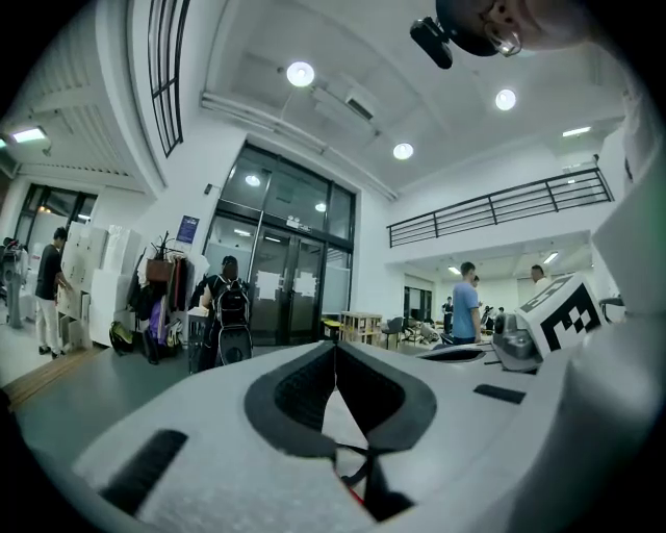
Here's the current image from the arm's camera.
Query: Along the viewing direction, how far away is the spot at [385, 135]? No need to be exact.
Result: It's roughly 124 in from the lens.
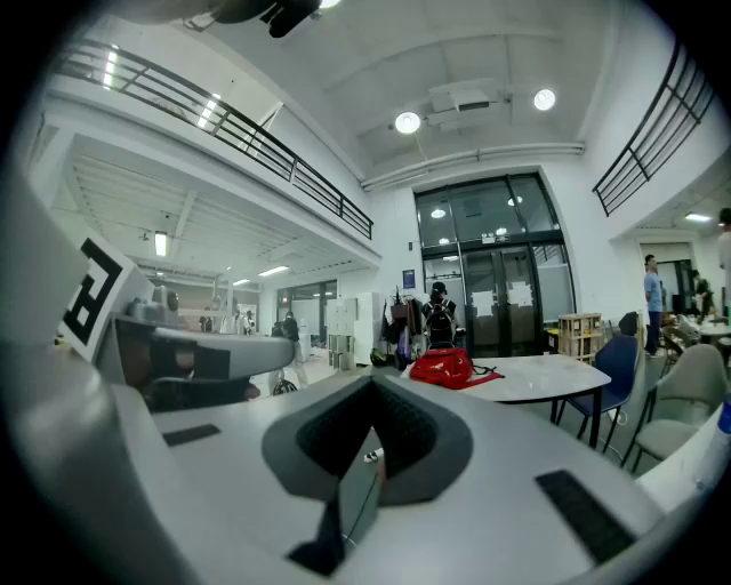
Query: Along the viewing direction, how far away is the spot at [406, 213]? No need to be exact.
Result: It's roughly 163 in from the lens.
